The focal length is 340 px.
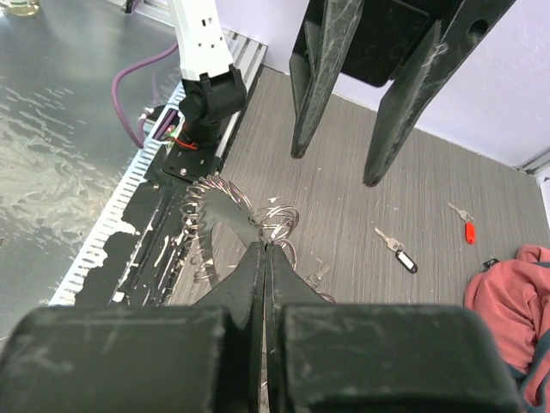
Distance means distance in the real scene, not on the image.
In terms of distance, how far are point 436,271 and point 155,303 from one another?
48.0 centimetres

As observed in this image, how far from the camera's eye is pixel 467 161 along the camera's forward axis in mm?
772

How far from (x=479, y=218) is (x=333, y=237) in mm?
349

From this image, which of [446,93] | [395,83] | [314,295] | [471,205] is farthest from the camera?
[446,93]

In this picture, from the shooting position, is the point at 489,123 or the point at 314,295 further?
the point at 489,123

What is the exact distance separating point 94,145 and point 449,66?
1.750 feet

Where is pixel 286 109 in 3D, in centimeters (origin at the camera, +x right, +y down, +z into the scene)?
(3.3, -20.7, 69.5)

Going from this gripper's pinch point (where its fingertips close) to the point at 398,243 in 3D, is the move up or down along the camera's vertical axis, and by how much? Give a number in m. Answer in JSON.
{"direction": "down", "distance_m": 0.041}

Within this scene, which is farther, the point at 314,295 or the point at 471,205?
the point at 471,205

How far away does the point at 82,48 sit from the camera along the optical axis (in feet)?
2.049

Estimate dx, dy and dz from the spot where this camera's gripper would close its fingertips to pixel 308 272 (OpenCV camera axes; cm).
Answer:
(6.3, 8.1, 38.8)

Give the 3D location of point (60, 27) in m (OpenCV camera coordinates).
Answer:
(-0.399, -0.346, 0.634)

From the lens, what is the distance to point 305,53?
19.6cm

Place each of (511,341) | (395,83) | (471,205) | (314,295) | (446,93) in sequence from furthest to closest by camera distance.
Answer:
(446,93), (471,205), (511,341), (395,83), (314,295)

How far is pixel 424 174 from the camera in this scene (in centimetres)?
71.3

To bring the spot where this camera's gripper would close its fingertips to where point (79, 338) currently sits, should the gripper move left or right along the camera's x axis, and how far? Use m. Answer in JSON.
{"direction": "left", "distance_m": 0.017}

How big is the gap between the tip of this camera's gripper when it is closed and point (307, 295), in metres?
0.063

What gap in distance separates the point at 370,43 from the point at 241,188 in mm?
408

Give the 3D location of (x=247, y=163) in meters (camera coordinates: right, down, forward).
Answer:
(-0.040, -0.085, 0.606)

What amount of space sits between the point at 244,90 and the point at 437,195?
0.454m

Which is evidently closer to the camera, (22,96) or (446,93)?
(22,96)

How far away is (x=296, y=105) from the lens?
7.38 inches

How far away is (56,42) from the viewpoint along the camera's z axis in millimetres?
616

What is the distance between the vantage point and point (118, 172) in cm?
52.9

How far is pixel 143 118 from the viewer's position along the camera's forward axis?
1.914 feet

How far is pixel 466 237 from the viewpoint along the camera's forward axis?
0.659 meters

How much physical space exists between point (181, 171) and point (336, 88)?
445 millimetres
